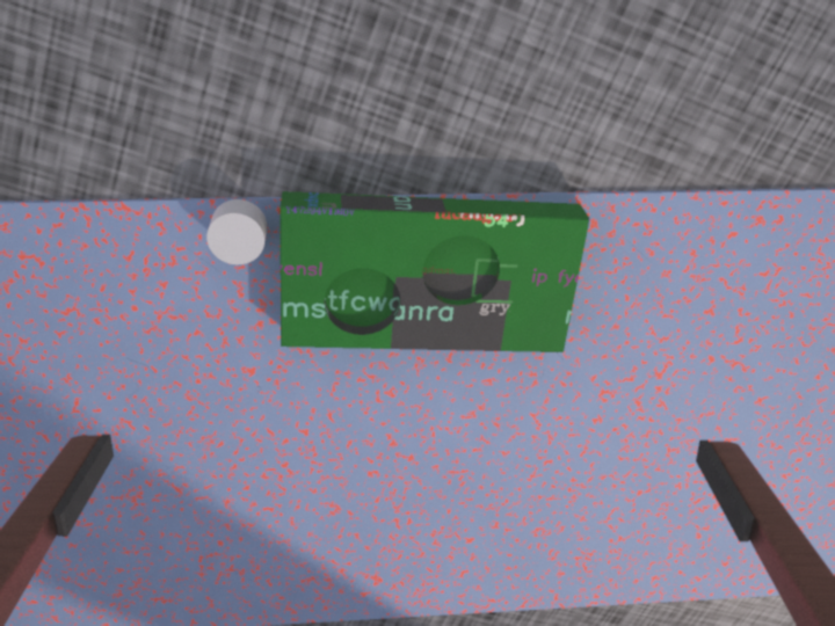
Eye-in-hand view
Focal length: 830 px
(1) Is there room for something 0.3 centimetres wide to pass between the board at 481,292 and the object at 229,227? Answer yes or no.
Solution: Yes
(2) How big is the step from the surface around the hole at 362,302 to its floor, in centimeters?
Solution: About 0.6 centimetres
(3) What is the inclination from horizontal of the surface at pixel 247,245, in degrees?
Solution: About 0°
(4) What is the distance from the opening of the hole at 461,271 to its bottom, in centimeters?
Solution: About 0.4 centimetres
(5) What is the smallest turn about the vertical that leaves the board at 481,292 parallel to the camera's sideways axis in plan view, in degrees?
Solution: About 5°
